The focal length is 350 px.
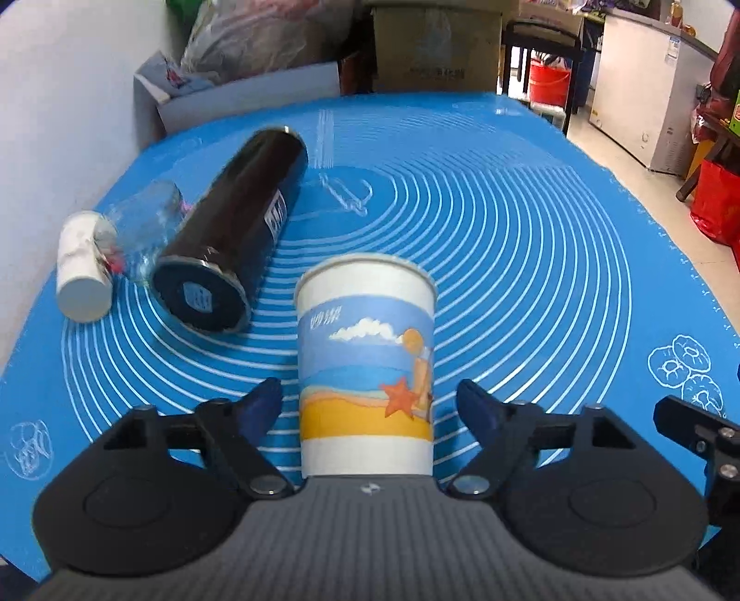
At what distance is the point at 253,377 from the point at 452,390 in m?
0.113

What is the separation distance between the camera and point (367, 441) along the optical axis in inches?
4.25

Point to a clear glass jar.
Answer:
[148,222]

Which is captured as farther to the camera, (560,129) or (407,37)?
(560,129)

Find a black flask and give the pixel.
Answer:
(231, 231)

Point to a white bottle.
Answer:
(83, 273)

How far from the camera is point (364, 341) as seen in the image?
0.401 ft

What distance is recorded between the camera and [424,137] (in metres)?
0.391

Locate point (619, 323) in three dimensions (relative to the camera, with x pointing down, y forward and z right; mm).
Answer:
(16, 194, 171)

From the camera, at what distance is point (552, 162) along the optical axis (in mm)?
345

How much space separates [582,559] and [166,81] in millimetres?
742

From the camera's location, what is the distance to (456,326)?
20.4cm

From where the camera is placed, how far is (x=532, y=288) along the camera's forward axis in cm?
21.9

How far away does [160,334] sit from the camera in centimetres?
21.4

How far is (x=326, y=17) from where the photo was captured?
0.505 metres

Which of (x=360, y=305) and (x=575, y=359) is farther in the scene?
(x=575, y=359)

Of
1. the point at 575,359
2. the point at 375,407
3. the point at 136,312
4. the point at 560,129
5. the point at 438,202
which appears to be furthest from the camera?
the point at 560,129

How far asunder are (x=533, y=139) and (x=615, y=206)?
160 millimetres

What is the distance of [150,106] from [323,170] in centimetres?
50.6

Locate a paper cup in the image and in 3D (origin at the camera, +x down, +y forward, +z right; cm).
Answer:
(366, 365), at (2.3, 11.8, -0.2)

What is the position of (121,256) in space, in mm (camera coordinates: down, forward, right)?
(-36, 225, -205)
